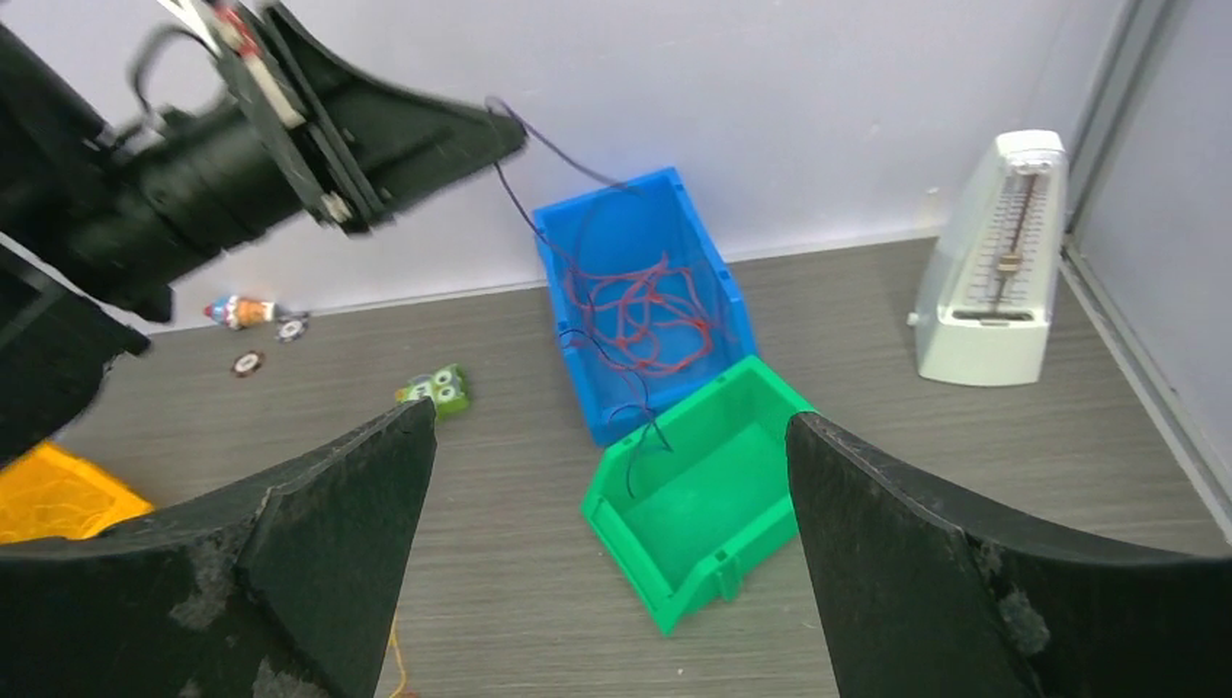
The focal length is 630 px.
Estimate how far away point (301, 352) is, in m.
0.744
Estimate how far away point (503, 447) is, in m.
0.593
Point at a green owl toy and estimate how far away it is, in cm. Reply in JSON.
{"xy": [446, 388], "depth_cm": 63.2}
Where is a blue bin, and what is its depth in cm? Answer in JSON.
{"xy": [613, 226], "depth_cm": 65.3}
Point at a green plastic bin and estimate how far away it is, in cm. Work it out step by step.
Position in the image: (703, 519)
Edge pixels: (665, 413), (763, 559)
Size in the image = sqrt((763 - 665)^2 + (559 - 413)^2) = 176 px
True size: about 12.8 cm
Depth = focal length * true size / size in the image = 630 * 12.8 / 176 = 45.8 cm
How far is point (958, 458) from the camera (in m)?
0.495
